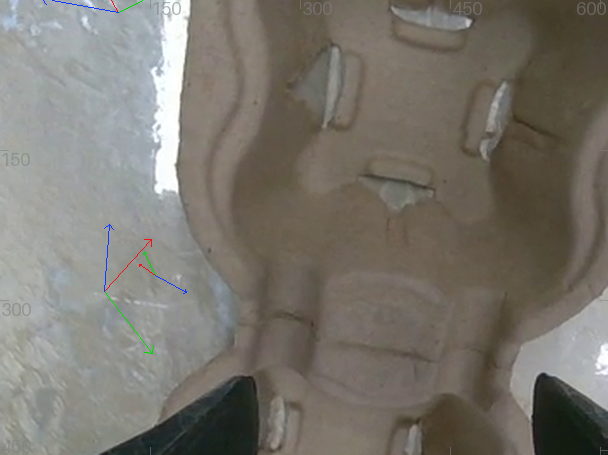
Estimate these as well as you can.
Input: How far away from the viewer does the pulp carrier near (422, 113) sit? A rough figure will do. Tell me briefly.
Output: Roughly 19 centimeters.
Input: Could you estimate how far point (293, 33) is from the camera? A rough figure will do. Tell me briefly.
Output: Depth: 17 centimeters.
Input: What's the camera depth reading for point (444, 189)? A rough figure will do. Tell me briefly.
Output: About 19 centimeters from the camera.
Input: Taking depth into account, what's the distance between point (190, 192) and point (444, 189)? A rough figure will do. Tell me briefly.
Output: About 8 centimeters, straight-line.
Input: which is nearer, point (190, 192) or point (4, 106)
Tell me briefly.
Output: Going with point (190, 192).
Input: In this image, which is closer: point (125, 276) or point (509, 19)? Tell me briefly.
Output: Point (509, 19) is nearer.
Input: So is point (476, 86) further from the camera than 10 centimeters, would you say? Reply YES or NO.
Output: YES
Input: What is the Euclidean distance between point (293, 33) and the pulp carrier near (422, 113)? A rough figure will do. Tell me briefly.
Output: 4 centimeters or so.
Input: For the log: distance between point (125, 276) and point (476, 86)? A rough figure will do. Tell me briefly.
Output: 12 centimeters or so.
